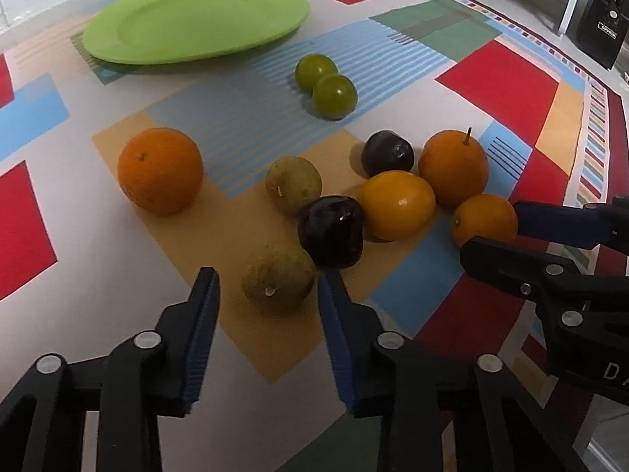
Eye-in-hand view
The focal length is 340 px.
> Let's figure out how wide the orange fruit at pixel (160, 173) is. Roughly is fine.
about 4 centimeters
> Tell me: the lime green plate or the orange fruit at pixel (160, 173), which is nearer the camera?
the orange fruit
